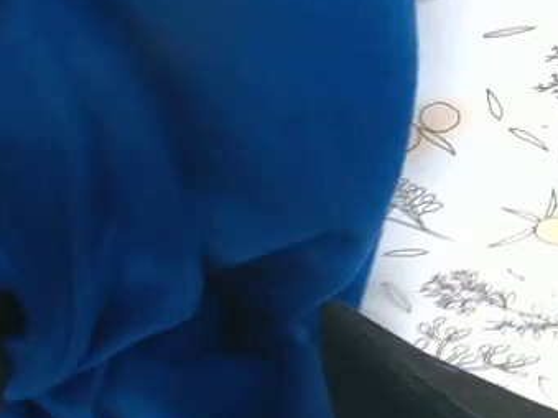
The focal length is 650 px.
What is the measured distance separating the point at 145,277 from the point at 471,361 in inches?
4.36

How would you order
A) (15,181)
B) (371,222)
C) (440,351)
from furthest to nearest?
(440,351), (371,222), (15,181)

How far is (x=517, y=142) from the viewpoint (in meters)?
0.151

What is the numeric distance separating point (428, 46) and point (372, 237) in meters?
0.044

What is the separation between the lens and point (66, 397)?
5.96 inches

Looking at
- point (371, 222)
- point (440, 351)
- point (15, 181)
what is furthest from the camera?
point (440, 351)

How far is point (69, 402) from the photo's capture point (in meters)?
0.152

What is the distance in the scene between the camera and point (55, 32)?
12.1 centimetres

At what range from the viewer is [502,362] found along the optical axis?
20.2 centimetres

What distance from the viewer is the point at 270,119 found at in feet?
0.446

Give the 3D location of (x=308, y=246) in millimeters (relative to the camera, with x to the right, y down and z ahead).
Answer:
(6, 9, 152)

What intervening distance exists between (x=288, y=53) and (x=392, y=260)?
7.5 cm

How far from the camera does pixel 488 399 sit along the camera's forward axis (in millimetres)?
93

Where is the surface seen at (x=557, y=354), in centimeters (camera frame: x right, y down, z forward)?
(7.8, 4.1, 19.5)

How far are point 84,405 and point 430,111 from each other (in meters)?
0.106

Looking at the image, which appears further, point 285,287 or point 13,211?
point 285,287

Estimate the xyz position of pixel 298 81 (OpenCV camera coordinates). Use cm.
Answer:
(0.4, -2.5, 13.3)

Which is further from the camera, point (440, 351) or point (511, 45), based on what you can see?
point (440, 351)

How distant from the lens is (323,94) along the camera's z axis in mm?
135

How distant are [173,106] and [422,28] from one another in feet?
0.171

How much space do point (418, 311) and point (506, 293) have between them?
0.024 meters

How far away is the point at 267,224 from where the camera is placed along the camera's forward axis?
0.484 ft

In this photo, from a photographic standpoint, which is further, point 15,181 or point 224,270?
point 224,270
